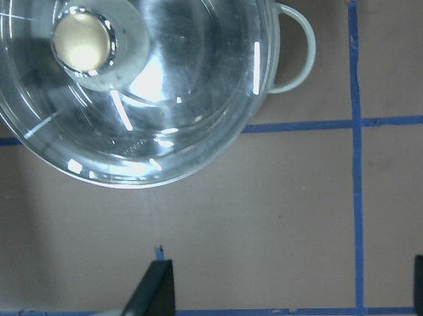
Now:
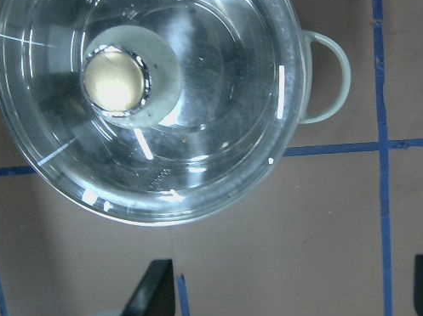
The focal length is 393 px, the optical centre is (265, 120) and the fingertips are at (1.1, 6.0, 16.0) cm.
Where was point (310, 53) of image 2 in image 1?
[277, 23]
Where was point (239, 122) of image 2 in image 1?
[214, 95]
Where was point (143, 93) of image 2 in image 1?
[109, 54]
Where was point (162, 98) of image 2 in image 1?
[130, 61]
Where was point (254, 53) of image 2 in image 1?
[227, 27]
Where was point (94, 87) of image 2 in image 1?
[63, 46]
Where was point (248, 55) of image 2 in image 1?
[223, 30]
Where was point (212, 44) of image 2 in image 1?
[189, 19]
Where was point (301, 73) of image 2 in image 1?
[267, 42]
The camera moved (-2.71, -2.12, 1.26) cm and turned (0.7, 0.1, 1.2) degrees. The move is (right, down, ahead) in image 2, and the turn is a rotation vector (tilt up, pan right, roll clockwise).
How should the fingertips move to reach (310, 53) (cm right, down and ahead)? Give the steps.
In image 1: (277, 23)
Lens distortion: small
Corrected for the turn = (277, 23) rotated by (-0.7, -0.1, -1.2) degrees = (274, 28)
Parallax in x = 274 - 310 = -36 px
Pixels from centre = 274 - 265 = 9 px
Depth = (focal length × move right - pixels from centre × move ahead) / parallax = (393 × (-2.71) - 9 × 1.26) / (-36) = (-1065.03 - 11.34) / (-36) = -1076.37 / (-36) = 29.9 cm
Right of the camera = (x - centre x) × depth / focal length = (310 - 265) × 29.9 / 393 = 3.4 cm
Down from the camera = (y - centre y) × depth / focal length = (53 - 120) × 29.9 / 393 = -5.1 cm
From the fingertips = (right, down, depth) - fingertips = (3.4, -5.1, 29.9) - (1.1, 6.0, 16.0) = (2.3, -11.1, 13.9) cm
If I closed now, would that point be between the fingertips? no
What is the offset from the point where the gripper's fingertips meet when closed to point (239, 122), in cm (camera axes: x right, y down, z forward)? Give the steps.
In image 1: (214, 95)
Lens distortion: small
Corrected for the turn = (214, 95) rotated by (-0.7, -0.1, -1.2) degrees = (213, 101)
Parallax in x = 213 - 239 = -26 px
Pixels from centre = 213 - 265 = -52 px
Depth = (focal length × move right - pixels from centre × move ahead) / parallax = (393 × (-2.71) - (-52) × 1.26) / (-26) = (-1065.03 - (-65.52)) / (-26) = -999.51 / (-26) = 38.4 cm
Right of the camera = (x - centre x) × depth / focal length = (239 - 265) × 38.4 / 393 = -2.5 cm
Down from the camera = (y - centre y) × depth / focal length = (122 - 120) × 38.4 / 393 = 0.2 cm
From the fingertips = (right, down, depth) - fingertips = (-2.5, 0.2, 38.4) - (1.1, 6.0, 16.0) = (-3.6, -5.8, 22.4) cm
If I closed now, would that point be between the fingertips? no
